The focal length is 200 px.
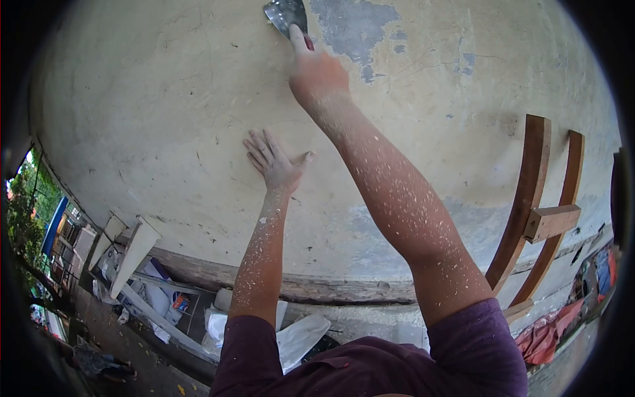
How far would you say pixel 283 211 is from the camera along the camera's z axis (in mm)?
397

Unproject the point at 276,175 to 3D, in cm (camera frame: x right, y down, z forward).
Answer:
(-8.7, -5.0, 42.3)

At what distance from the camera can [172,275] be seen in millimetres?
2186

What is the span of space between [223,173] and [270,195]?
0.672 feet

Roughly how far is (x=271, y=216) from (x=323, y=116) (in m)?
0.23

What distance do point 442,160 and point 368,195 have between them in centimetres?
30.3

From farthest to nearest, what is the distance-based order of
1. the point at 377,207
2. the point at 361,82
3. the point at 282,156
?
1. the point at 282,156
2. the point at 361,82
3. the point at 377,207

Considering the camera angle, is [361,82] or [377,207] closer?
[377,207]

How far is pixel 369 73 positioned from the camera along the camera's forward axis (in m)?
0.29

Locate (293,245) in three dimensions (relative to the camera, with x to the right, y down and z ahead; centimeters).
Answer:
(-9.7, 18.4, 80.4)

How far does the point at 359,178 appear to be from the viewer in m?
0.22

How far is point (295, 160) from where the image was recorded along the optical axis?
45.8cm

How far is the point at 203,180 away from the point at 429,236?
1.964 ft

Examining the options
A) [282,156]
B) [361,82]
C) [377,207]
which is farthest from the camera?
[282,156]

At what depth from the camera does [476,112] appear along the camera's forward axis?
288mm

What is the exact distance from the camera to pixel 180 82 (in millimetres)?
307

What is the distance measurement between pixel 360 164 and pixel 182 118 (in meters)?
0.43

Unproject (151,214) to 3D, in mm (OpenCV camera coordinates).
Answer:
(-892, 80, 819)

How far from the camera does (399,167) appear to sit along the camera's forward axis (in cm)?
20.4

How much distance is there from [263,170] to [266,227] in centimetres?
14.5

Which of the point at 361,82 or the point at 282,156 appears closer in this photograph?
the point at 361,82

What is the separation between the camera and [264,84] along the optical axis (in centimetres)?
32.2
